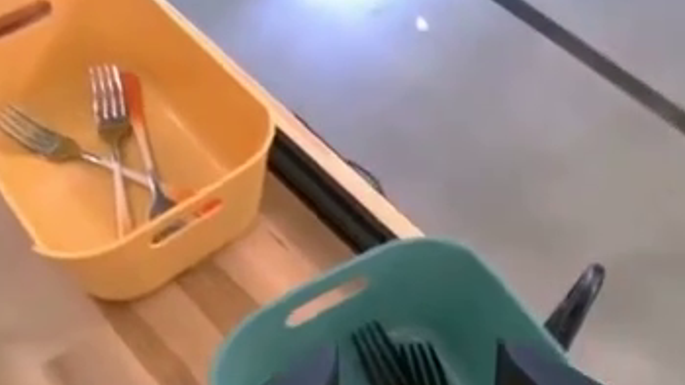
[request] If the camera rolled a half turn around its lens axis, which side of the image would the yellow bin @ (6,51) be on, left or right?
[A] left [B] right
[reply] B
[request] In a horizontally flipped print of this photo, which half, left or right, should you tell a friend to check for the yellow bin @ (6,51)?
[A] left [B] right
[reply] B
